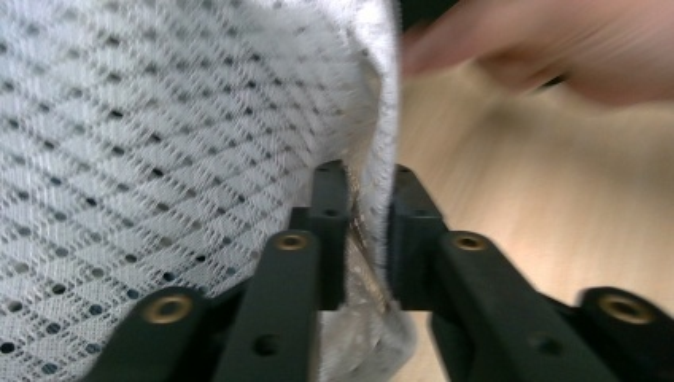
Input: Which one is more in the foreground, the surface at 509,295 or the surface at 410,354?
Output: The surface at 509,295.
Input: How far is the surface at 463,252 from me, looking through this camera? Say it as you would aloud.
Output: Seven centimetres.
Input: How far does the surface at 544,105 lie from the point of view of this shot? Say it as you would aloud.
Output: Twenty centimetres.
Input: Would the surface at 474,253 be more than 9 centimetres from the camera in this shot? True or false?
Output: False.
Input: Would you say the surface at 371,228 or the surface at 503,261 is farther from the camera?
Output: The surface at 371,228.
